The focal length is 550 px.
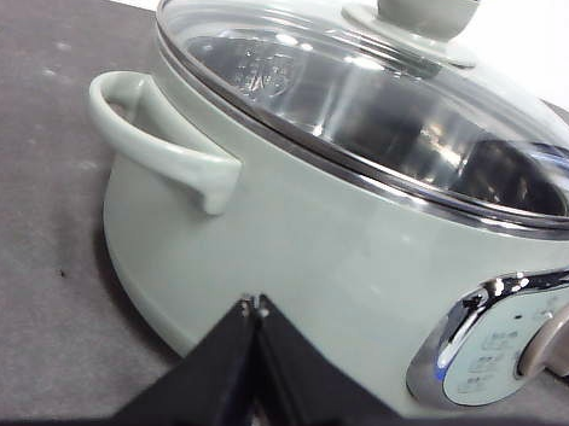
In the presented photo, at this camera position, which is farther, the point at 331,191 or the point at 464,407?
the point at 464,407

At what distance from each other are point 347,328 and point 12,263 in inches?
6.98

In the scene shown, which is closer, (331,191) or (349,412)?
(349,412)

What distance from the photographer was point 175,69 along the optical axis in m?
0.212

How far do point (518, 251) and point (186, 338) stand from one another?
0.139 m

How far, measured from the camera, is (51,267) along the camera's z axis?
0.284m

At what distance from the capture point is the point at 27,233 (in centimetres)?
29.8

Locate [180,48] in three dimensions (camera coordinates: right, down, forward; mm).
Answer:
(-41, -65, 215)

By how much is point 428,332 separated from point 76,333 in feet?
0.522

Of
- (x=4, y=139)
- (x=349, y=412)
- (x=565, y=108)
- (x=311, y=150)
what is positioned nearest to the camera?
(x=349, y=412)

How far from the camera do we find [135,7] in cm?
72.1

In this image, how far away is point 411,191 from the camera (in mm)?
189

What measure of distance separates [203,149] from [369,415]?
140 millimetres

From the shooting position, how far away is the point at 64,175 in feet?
1.159

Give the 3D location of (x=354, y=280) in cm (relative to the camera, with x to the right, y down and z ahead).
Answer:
(2.5, 2.5, 20.1)

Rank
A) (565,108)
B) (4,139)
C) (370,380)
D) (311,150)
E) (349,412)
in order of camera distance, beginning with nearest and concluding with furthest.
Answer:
(349,412), (311,150), (370,380), (4,139), (565,108)

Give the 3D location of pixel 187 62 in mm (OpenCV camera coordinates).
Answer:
(-37, -59, 210)

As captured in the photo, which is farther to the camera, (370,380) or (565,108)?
(565,108)

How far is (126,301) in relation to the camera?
284 millimetres

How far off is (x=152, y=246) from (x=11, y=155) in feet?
0.570

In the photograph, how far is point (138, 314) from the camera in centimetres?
27.9

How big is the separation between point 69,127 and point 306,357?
362mm

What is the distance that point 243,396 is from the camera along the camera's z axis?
106 mm
